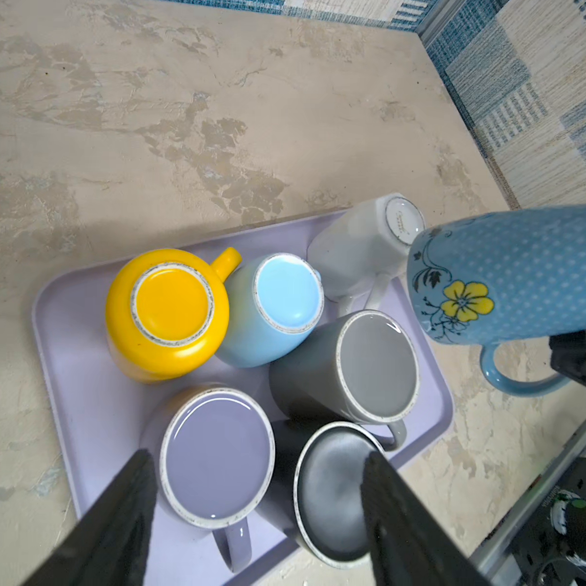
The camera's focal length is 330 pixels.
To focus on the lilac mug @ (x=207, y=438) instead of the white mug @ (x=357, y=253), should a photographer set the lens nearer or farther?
nearer
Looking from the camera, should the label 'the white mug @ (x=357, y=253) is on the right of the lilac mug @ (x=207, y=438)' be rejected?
no
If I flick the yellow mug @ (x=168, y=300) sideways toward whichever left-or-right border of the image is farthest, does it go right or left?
right
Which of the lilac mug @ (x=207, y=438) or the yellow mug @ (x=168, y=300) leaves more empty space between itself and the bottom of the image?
the yellow mug
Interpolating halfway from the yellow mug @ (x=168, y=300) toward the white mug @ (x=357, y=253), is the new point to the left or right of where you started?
right
